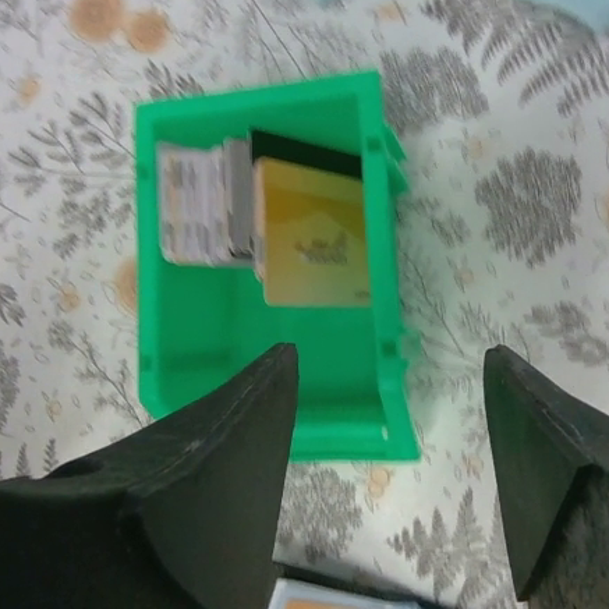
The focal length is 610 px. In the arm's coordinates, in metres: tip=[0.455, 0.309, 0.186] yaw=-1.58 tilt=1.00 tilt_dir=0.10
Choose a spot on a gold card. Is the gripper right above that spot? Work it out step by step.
Gold card: pixel (311, 259)
Going straight down, the gripper lands at: (450, 351)
Error right in the picture ≈ -0.061 m
Error up in the picture ≈ 0.044 m
Picture right, in the arm's axes = (cos(yaw), sin(yaw)) = (cos(-1.58), sin(-1.58)) = (-0.009, -1.000)
Picture up, in the arm's axes = (-sin(yaw), cos(yaw)) = (1.000, -0.009)
Move = error right × picture right + error up × picture up = -0.061 × (-0.009, -1.000) + 0.044 × (1.000, -0.009) = (0.045, 0.061) m
Target = tip + move = (0.455, 0.309) + (0.045, 0.061) = (0.500, 0.370) m
Length of the move = √(0.045² + 0.061²) = 0.076 m
Lined up (within 0.02 m)? 0.076 ≥ 0.02, so no
